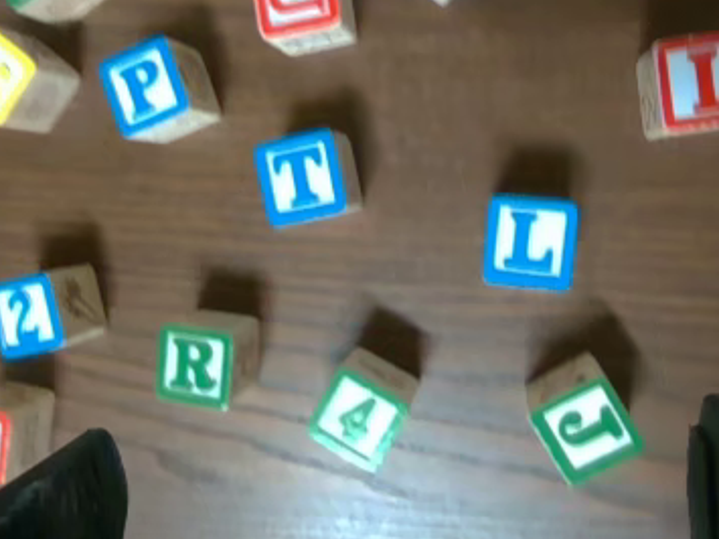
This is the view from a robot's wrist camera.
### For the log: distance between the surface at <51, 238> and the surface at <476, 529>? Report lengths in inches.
About 8.7 inches, straight-line.

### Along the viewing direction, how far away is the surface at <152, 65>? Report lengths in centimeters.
24.4 centimeters, roughly.

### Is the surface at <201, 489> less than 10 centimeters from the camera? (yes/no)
no

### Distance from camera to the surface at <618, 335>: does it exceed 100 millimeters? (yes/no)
yes

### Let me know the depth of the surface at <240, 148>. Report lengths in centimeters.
It's roughly 27.3 centimeters from the lens.

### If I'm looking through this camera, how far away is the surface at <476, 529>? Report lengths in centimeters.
Estimated at 27.1 centimeters.

